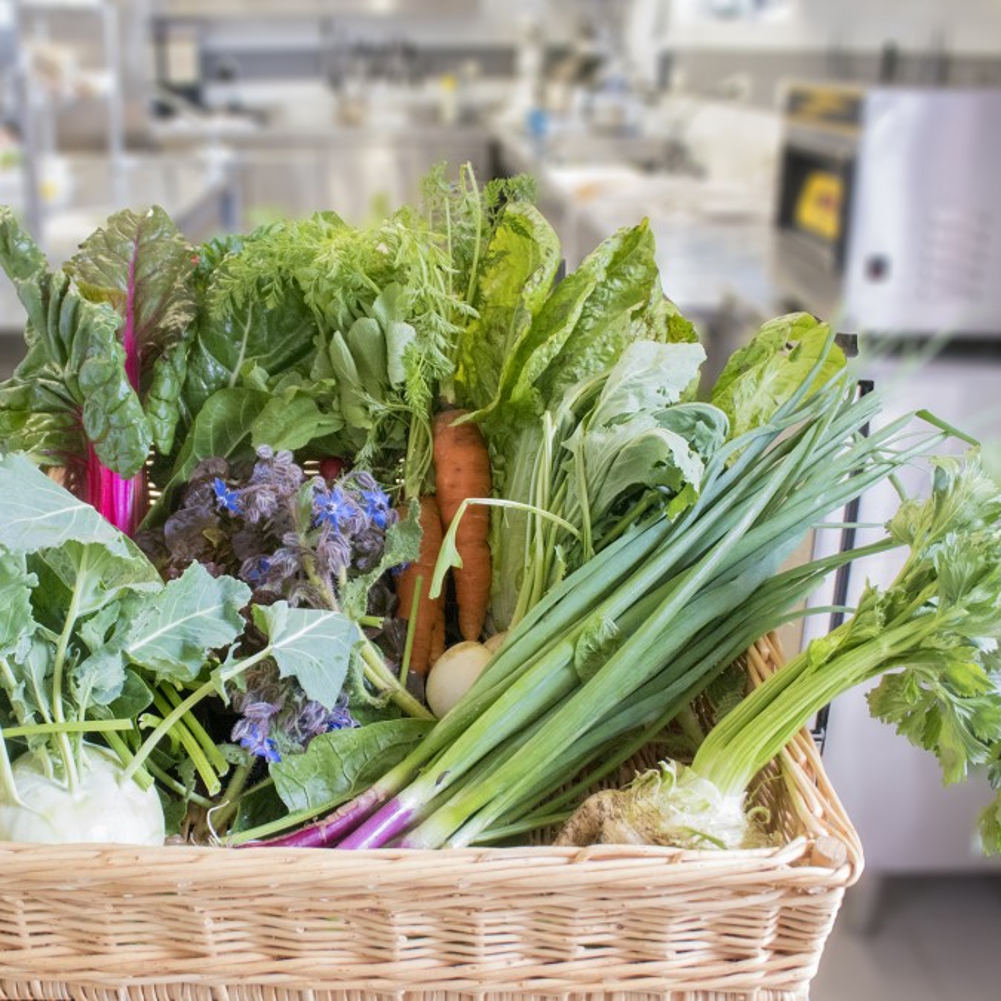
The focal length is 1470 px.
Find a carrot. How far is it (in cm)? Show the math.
Pixel: (472, 528)
Opposite edges: (454, 411), (479, 641)
Apparent span = √((479 − 454)² + (641 − 411)²) = 231 px
Real span ≈ 13.1 cm
Distance = focal length × real span ÷ apparent span = 1470 × 13.1 ÷ 231 = 83.4 cm
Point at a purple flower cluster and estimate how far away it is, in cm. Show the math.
Pixel: (278, 527)
Opposite edges: (143, 540), (389, 527)
Apparent span = √((389 − 143)² + (540 − 527)²) = 246 px
Real span ≈ 12.7 cm
Distance = focal length × real span ÷ apparent span = 1470 × 12.7 ÷ 246 = 75.9 cm
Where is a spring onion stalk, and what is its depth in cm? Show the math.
Pixel: (628, 626)
Opposite edges: (278, 843), (878, 405)
Apparent span = √((878 − 278)² + (843 − 405)²) = 743 px
Real span ≈ 37.8 cm
Distance = focal length × real span ÷ apparent span = 1470 × 37.8 ÷ 743 = 74.8 cm
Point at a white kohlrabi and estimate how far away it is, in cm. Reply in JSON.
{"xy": [67, 804], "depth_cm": 66.9}
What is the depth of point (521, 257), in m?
0.820
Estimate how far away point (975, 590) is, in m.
0.646
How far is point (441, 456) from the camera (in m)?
0.833
